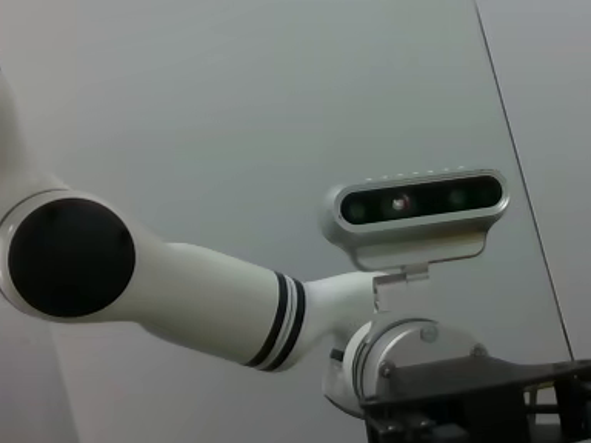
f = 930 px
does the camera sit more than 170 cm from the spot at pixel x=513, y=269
No.
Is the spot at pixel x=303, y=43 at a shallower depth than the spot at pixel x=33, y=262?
No.
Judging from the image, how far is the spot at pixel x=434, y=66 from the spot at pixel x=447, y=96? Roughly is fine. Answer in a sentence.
A straight line from the spot at pixel x=434, y=66 to the spot at pixel x=447, y=96 would be 3 cm long.
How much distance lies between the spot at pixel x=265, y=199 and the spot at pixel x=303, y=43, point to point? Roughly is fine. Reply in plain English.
Straight-line distance, the spot at pixel x=265, y=199 to the spot at pixel x=303, y=43: 13 cm.
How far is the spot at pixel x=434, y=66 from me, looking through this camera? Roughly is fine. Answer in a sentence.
The distance from the camera to the spot at pixel x=434, y=66 is 76 cm.
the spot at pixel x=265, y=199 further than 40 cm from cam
Yes.
